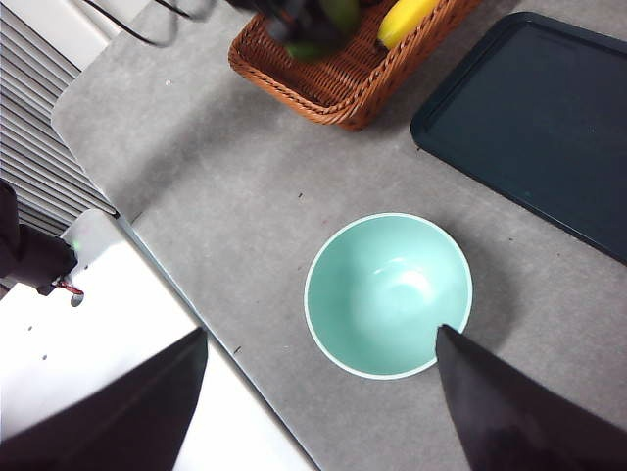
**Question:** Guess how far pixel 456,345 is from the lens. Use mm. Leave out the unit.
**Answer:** 107

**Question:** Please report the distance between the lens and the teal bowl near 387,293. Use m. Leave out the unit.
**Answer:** 0.360

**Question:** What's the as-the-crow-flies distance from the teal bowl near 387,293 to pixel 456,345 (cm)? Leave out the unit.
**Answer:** 25.5

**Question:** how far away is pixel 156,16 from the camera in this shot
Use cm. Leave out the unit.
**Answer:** 68.8

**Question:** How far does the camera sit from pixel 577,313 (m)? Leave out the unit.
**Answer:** 0.307

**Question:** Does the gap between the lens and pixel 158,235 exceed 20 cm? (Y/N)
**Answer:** Y

